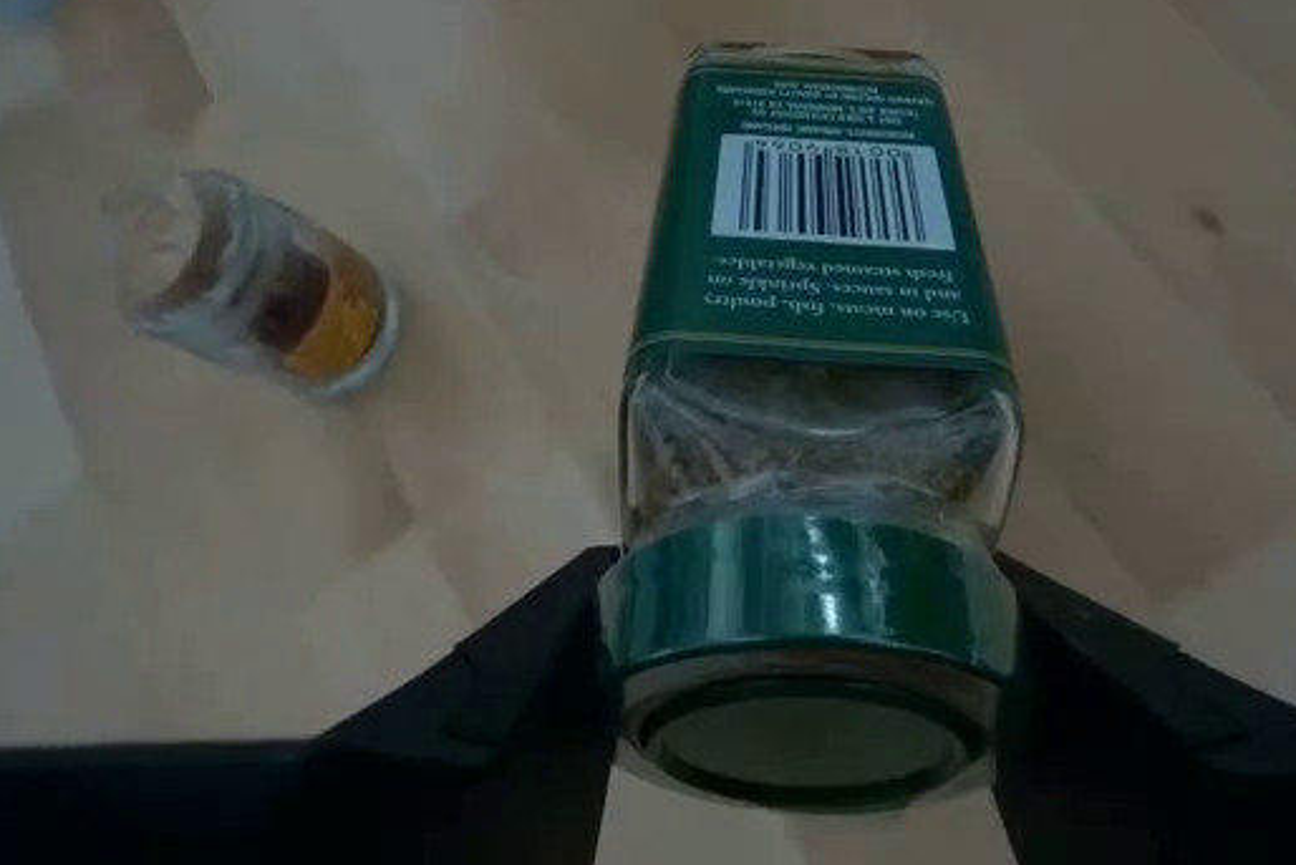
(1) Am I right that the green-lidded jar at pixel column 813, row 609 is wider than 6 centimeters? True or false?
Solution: False.
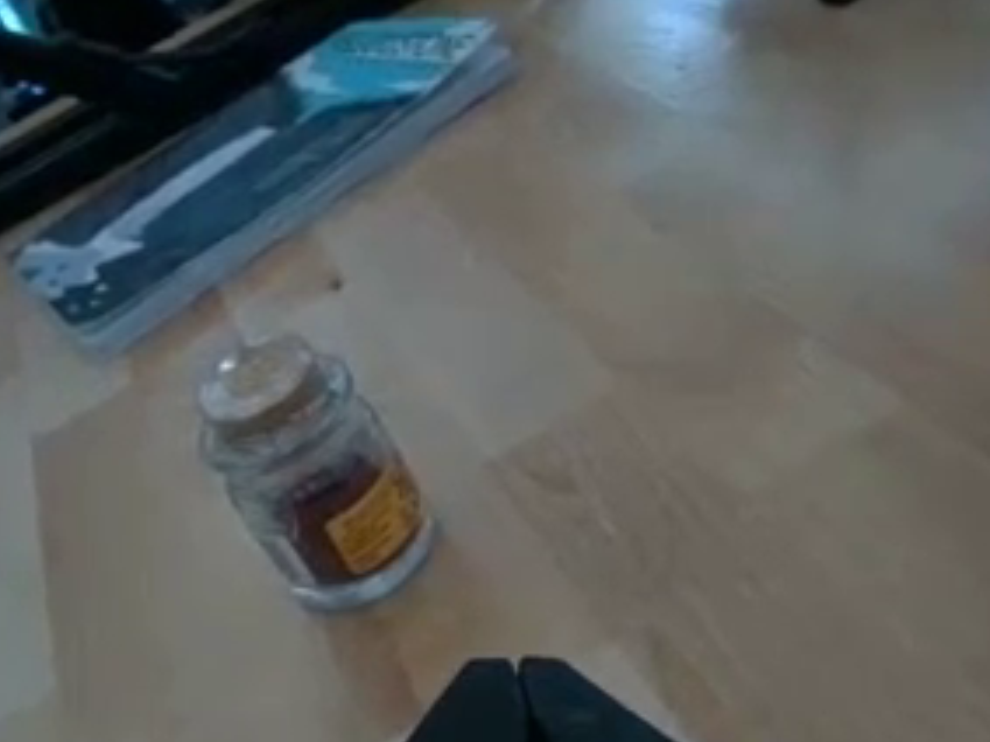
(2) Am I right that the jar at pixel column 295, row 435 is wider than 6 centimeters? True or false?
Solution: False.
